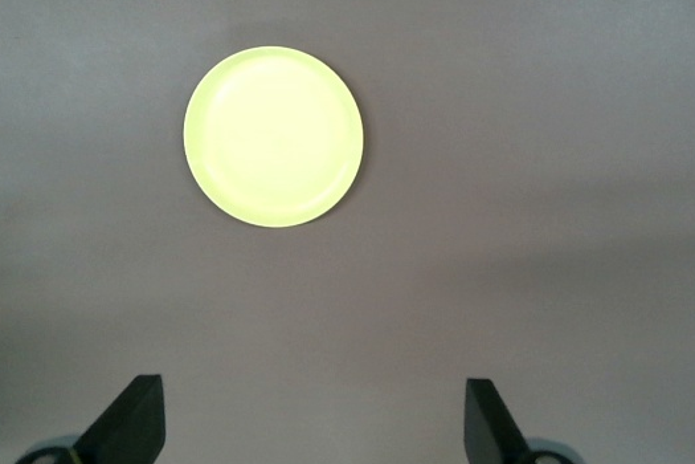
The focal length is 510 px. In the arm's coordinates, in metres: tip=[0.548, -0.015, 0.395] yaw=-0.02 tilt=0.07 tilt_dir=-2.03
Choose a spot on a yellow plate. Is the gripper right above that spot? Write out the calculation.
Yellow plate: pixel (273, 126)
Spot straight below the gripper: (350, 196)
Offset right in the image: about -0.080 m
Offset up in the image: about 0.074 m
Image right, in the arm's axes = (cos(yaw), sin(yaw)) = (cos(-0.02), sin(-0.02)) = (1.000, -0.020)
Image up, in the arm's axes = (-sin(yaw), cos(yaw)) = (0.020, 1.000)
Move = offset right * image right + offset up * image up = -0.080 * (1.000, -0.020) + 0.074 * (0.020, 1.000) = (-0.079, 0.076) m
Target = tip + move = (0.548, -0.015) + (-0.079, 0.076) = (0.469, 0.061) m
Distance to move = sqrt((-0.079)^2 + 0.076^2) = 0.110 m
Lined up (within 0.02 m)? 0.110 >= 0.02, so no
